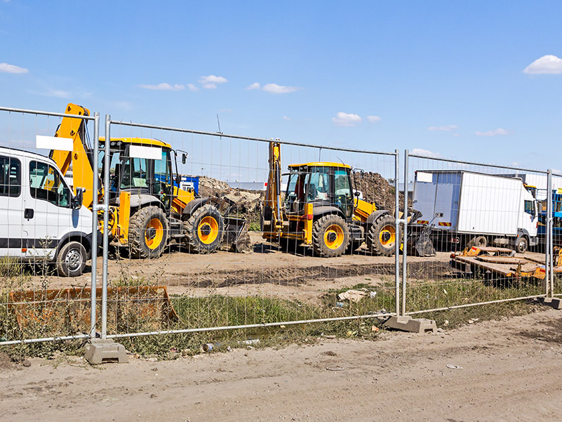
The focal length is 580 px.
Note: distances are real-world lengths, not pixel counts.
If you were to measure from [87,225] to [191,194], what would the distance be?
20.6ft

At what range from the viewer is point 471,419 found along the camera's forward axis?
185 inches

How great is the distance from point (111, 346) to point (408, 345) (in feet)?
11.6

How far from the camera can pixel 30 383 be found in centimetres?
512

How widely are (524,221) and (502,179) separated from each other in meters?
1.81

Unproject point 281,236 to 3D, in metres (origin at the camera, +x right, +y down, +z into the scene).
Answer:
(0.00, 0.68, 15.52)

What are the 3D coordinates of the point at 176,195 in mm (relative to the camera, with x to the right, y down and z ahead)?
(-3025, -446, 16606)

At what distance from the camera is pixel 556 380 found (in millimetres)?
5906

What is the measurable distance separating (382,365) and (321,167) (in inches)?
453

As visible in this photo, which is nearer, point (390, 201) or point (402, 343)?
point (402, 343)

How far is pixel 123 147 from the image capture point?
14.5 metres

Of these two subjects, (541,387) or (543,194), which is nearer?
(541,387)

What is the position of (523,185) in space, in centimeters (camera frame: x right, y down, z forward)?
(896, -94, 2138)

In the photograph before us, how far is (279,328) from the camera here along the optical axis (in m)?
7.79

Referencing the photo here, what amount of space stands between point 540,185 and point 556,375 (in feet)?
109

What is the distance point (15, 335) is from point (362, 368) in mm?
3669

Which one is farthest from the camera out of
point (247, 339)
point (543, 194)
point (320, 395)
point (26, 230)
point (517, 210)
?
point (543, 194)

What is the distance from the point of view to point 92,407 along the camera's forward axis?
460 centimetres

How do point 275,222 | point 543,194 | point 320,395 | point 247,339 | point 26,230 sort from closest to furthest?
1. point 320,395
2. point 247,339
3. point 26,230
4. point 275,222
5. point 543,194

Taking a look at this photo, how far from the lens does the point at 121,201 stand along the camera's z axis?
1337cm

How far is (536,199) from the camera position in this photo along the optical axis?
74.8 feet

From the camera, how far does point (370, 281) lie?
493 inches

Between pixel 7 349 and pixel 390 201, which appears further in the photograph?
pixel 390 201
